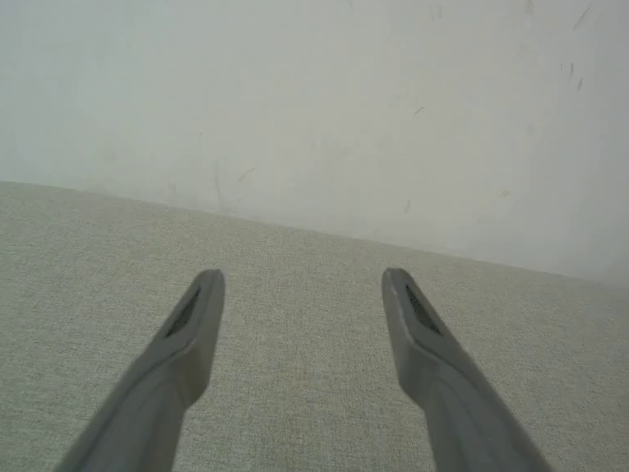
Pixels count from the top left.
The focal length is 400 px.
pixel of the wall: (321, 59)
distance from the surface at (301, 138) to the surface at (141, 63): 210 mm
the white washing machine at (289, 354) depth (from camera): not in this picture
